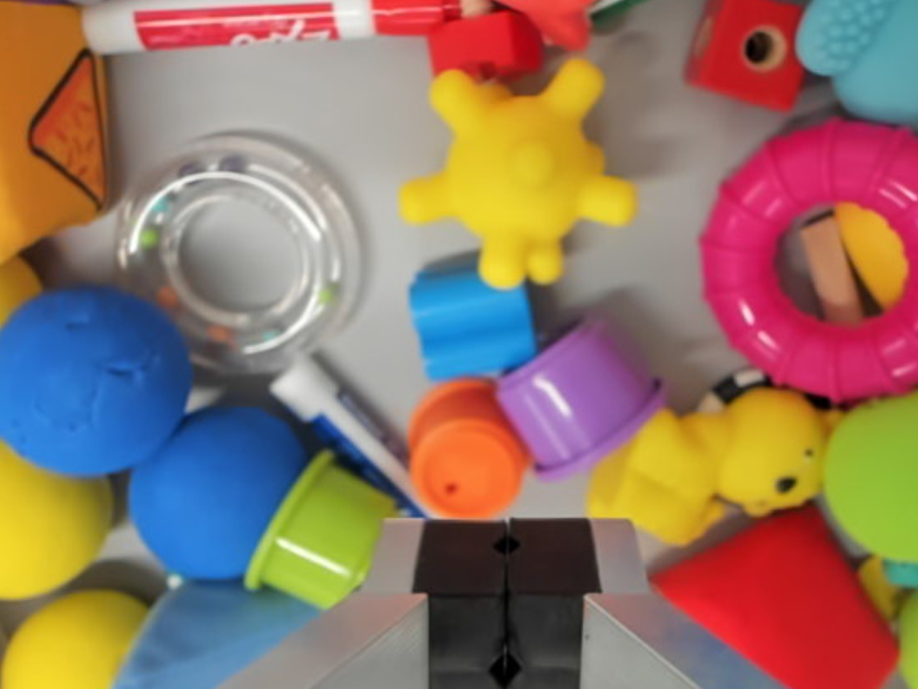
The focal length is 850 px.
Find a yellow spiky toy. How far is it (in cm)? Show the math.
Location: (521, 176)
Edge pixels: (404, 186), (604, 167)
Apparent size = sqrt((604 - 404)^2 + (186 - 167)^2) = 201 px
Actual size: about 6.4 cm
Depth = focal length * actual size / apparent size = 850 * 6.4 / 201 = 27.1 cm
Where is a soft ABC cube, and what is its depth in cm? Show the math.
Location: (741, 59)
Edge pixels: (697, 31), (798, 62)
Apparent size = sqrt((798 - 697)^2 + (62 - 31)^2) = 106 px
Actual size: about 3.5 cm
Depth = focal length * actual size / apparent size = 850 * 3.5 / 106 = 28.1 cm
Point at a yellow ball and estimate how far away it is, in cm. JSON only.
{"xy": [67, 652], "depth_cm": 31.8}
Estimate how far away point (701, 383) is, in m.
0.335
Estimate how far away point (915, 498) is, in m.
0.272
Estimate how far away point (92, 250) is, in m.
0.314
